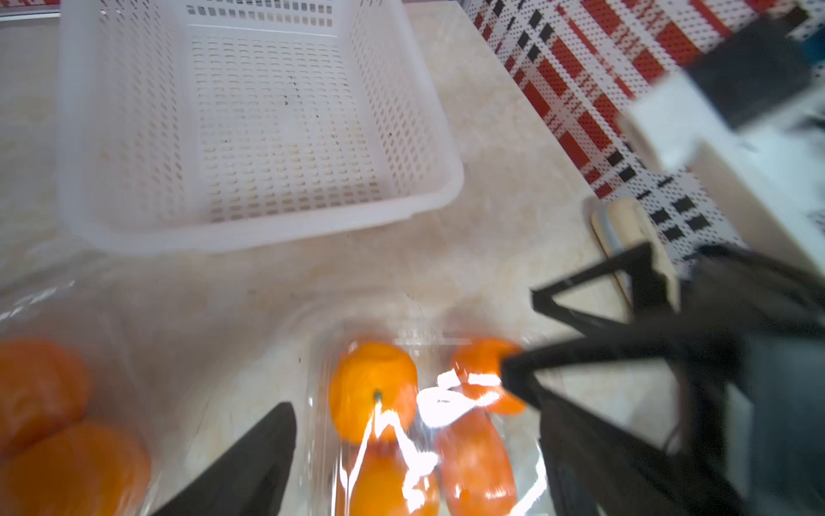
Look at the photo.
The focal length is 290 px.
End effector frame, image vertical: up or down toward the white basket near column 253, row 121?
up
How far am I from the orange near column 374, row 382, measured at the fingertips?
14 centimetres
Does the white basket near column 253, row 121 lie left or right of the jaws?
left
From the fingertips, how far forward (along the gripper axis) is the white basket near column 253, row 121?
29 centimetres
